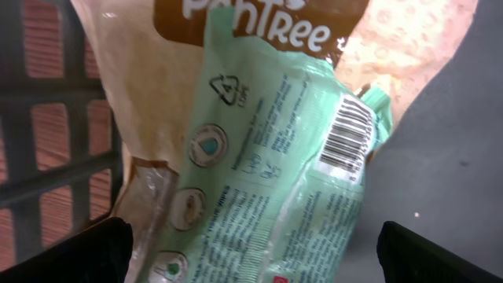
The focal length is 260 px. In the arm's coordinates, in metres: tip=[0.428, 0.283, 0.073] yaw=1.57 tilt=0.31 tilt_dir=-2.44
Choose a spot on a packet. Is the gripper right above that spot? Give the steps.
Packet: at (285, 134)
Spot straight below the gripper: (249, 232)
Error right in the picture: about 0.012 m
Error up in the picture: about 0.038 m
Picture right, in the arm's axes = (cos(yaw), sin(yaw)) = (cos(1.57), sin(1.57)) = (0.001, 1.000)
Picture up, in the arm's axes = (-sin(yaw), cos(yaw)) = (-1.000, 0.001)
Move = error right * picture right + error up * picture up = 0.012 * (0.001, 1.000) + 0.038 * (-1.000, 0.001) = (-0.038, 0.012) m
Goal = tip + move = (0.428, 0.283) + (-0.038, 0.012) = (0.390, 0.295) m
Length of the move = sqrt((-0.038)^2 + 0.012^2) = 0.040 m
Lined up (within 0.02 m)? 0.040 >= 0.02, so no
